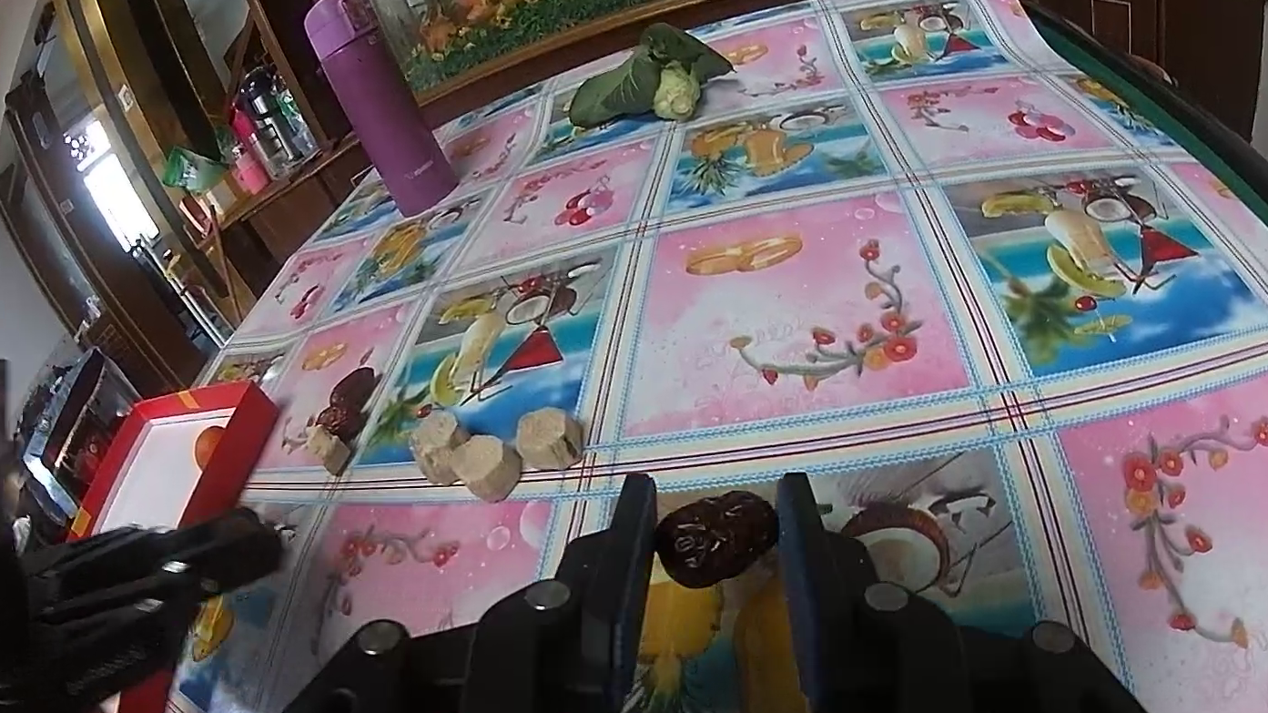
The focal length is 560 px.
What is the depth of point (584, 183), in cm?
37.4
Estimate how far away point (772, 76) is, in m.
0.433
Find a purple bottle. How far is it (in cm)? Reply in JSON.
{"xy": [341, 27], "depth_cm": 32.6}
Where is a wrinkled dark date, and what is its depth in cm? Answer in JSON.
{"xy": [710, 541], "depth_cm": 11.3}
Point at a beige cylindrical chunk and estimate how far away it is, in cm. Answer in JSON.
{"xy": [548, 434], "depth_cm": 19.1}
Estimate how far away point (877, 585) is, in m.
0.081
